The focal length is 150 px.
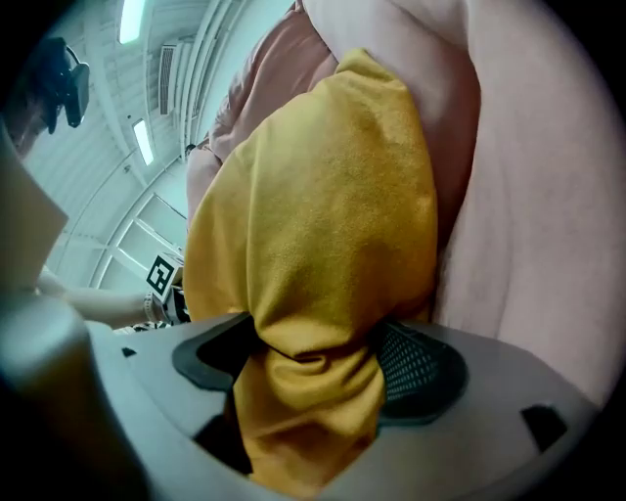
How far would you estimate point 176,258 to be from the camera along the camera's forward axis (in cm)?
282.2

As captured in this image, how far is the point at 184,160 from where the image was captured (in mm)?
2868

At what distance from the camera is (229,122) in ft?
0.718

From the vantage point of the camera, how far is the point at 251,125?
204mm

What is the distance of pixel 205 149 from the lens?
328mm

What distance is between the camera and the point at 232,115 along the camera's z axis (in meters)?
0.204

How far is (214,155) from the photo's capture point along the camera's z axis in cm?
32.5

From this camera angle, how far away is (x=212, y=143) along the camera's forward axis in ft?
0.938
